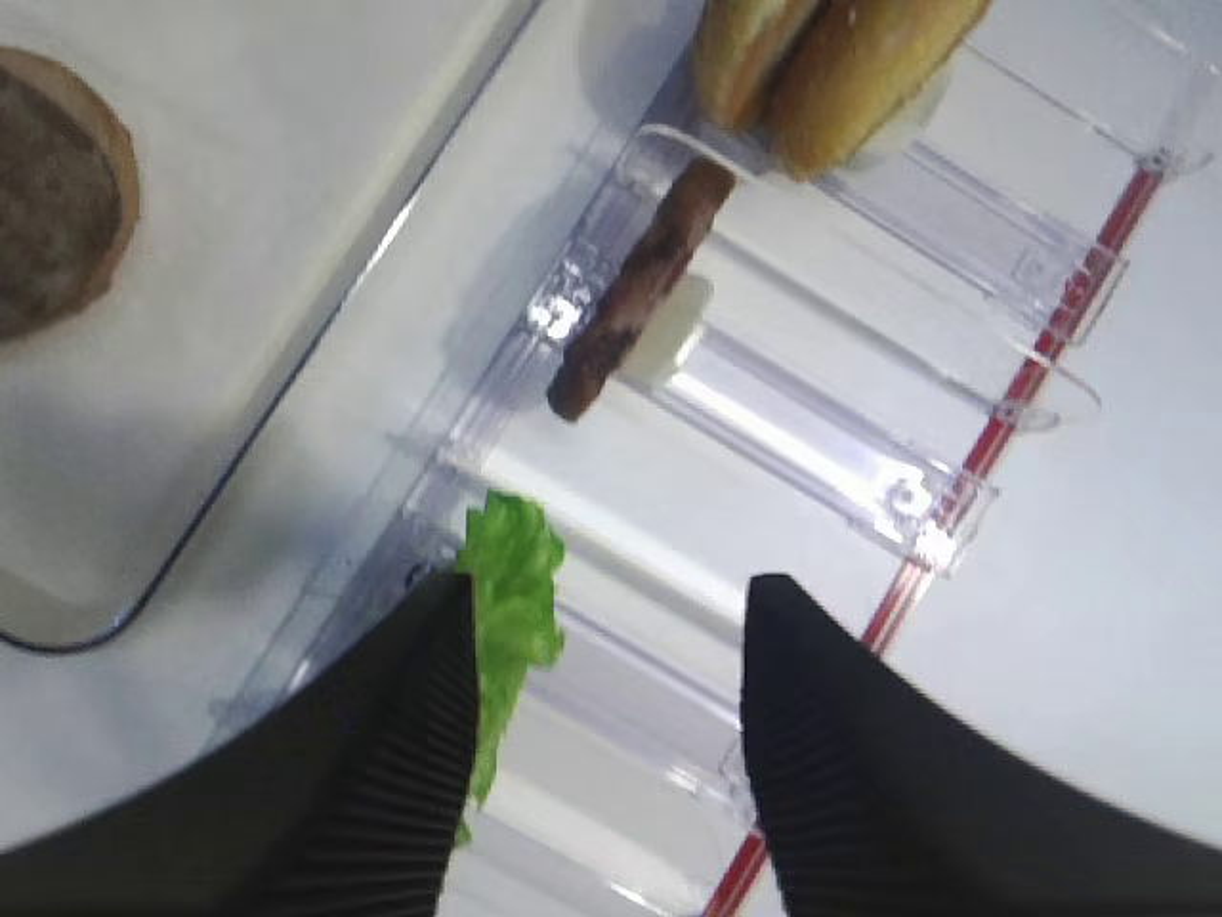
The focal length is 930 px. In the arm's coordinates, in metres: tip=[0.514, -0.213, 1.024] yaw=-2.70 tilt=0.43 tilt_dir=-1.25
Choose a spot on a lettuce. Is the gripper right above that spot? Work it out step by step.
Lettuce: pixel (510, 554)
Going straight down, the gripper lands at: (575, 528)
Offset right in the image ≈ -0.020 m
Offset up in the image ≈ -0.004 m
Image right, in the arm's axes = (cos(yaw), sin(yaw)) = (cos(-2.70), sin(-2.70)) = (-0.904, -0.427)
Image up, in the arm's axes = (-sin(yaw), cos(yaw)) = (0.427, -0.904)
Move = offset right * image right + offset up * image up = -0.020 * (-0.904, -0.427) + (-0.004) * (0.427, -0.904) = (0.016, 0.012) m
Goal = tip + move = (0.514, -0.213) + (0.016, 0.012) = (0.530, -0.201) m
Length of the move = sqrt(0.016^2 + 0.012^2) = 0.02000 m
Lined up (within 0.02 m)? 0.02000 >= 0.02, so no
